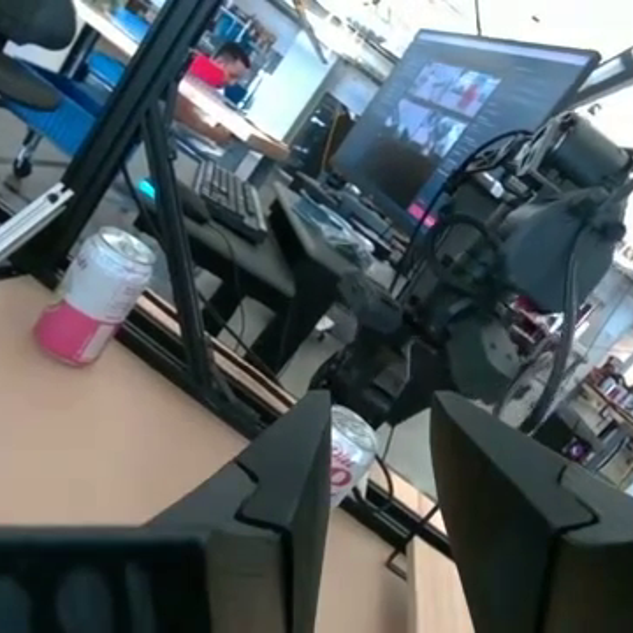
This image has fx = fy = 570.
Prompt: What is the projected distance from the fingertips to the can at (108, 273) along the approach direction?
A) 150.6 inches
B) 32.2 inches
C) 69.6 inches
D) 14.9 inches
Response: D) 14.9 inches

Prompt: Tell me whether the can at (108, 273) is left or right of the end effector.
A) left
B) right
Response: A) left

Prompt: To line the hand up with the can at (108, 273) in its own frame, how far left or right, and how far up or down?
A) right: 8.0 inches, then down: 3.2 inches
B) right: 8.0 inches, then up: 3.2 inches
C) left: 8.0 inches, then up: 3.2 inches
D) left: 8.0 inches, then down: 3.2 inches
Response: D) left: 8.0 inches, then down: 3.2 inches

